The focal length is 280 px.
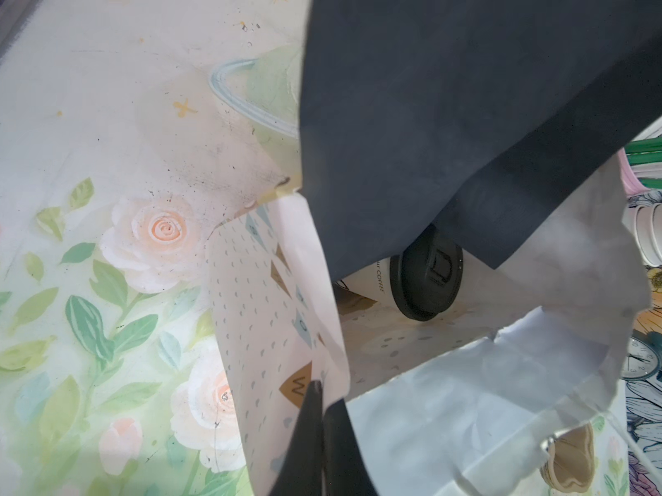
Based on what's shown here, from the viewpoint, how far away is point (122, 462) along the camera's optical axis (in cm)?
24.9

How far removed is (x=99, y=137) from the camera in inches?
10.58

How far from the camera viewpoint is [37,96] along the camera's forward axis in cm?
25.2

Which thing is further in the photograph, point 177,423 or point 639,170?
point 639,170

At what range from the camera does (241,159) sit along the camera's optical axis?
1.070ft

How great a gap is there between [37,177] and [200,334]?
19.9cm

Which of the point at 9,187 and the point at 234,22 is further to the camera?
the point at 234,22

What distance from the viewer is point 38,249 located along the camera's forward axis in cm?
23.9

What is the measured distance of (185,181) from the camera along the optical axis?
0.297 m

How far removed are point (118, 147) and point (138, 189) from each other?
0.144 ft

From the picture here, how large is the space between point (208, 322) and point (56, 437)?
5.51 inches

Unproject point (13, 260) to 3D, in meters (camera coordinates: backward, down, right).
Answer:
(-0.232, 0.010, -0.272)

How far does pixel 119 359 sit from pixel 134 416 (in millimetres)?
51

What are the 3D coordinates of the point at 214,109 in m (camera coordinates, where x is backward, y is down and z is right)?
(-0.320, -0.153, -0.138)

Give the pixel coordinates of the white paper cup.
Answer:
[366, 280]

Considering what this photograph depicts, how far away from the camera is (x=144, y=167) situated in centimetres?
28.2

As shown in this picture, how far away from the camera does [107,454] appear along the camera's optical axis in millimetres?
245

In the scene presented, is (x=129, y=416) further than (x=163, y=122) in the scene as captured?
No

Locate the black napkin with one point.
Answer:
[452, 107]
